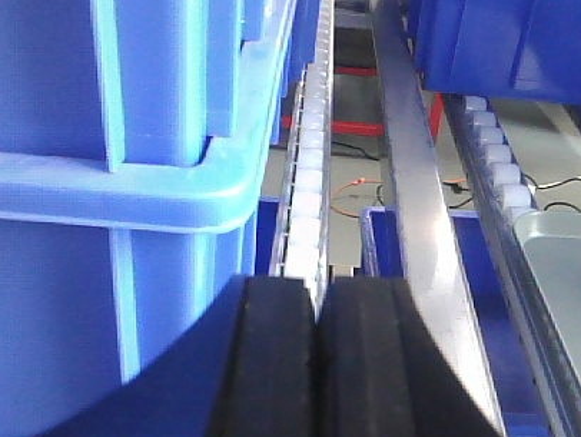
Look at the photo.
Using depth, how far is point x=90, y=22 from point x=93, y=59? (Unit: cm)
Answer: 1.2 centimeters
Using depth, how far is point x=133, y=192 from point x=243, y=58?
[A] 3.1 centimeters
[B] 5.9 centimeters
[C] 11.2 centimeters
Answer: C
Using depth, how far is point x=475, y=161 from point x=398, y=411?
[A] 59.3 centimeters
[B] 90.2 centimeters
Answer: A
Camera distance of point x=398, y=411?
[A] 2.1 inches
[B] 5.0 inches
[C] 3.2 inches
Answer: C
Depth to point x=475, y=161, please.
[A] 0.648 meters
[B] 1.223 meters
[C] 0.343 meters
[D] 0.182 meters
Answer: A
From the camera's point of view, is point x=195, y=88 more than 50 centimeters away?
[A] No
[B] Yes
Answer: A
